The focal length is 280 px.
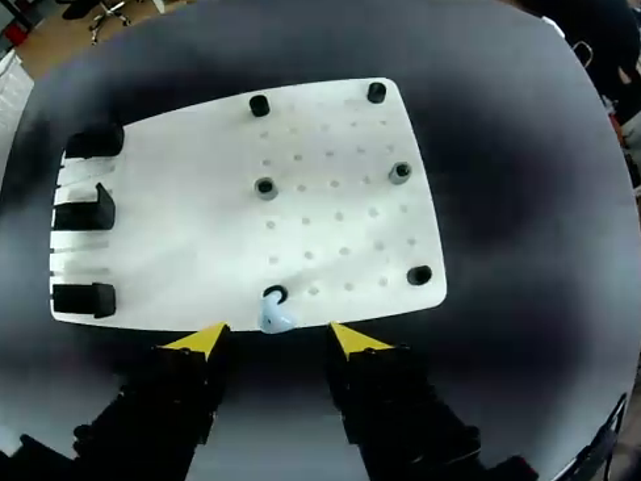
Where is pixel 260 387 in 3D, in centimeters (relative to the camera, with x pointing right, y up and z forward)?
(-3.3, -8.8, 14.8)

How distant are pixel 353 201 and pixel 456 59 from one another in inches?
6.94

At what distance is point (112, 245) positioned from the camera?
0.509 ft

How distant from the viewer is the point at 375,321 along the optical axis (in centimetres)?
15.5

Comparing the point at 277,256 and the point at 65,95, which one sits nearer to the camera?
the point at 277,256

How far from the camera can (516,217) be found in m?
0.167

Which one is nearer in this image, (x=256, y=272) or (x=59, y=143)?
(x=256, y=272)

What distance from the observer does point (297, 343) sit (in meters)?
0.152

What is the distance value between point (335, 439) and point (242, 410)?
62 millimetres

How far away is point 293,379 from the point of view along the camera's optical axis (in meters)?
0.149

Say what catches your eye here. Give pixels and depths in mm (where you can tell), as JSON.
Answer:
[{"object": "small light blue earbud", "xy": [273, 313]}, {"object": "board", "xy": [329, 224], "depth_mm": 159}]

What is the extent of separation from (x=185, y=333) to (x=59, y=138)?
0.823 feet

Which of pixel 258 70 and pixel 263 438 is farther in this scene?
pixel 258 70

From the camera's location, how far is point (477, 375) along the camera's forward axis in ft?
0.491

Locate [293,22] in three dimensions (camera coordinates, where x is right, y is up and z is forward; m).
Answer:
(-0.018, 0.196, 0.195)

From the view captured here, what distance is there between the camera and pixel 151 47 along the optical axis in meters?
0.194

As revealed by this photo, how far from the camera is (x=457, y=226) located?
16.5 centimetres

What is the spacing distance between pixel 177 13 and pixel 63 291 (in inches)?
12.05
